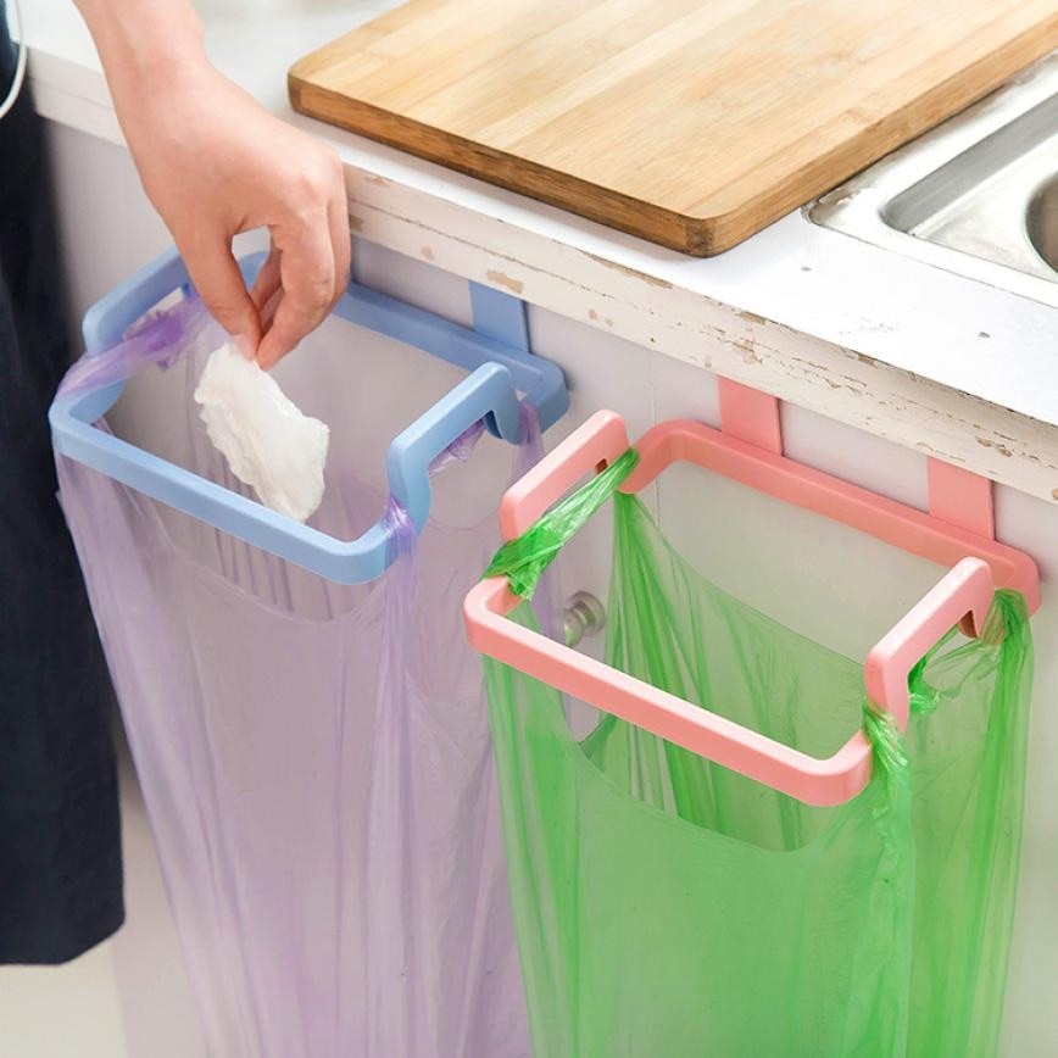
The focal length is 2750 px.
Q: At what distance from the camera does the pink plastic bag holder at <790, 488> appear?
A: 43.8 inches
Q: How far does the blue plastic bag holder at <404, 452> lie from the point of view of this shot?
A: 44.3 inches
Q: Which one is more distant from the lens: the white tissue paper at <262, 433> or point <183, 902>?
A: point <183, 902>
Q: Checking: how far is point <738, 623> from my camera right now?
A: 45.1 inches
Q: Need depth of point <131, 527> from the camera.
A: 50.3 inches
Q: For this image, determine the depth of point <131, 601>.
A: 50.3 inches
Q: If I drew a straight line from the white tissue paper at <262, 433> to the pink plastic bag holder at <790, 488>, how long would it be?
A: 9.1 inches
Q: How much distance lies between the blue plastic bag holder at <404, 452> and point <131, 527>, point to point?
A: 8.0 inches
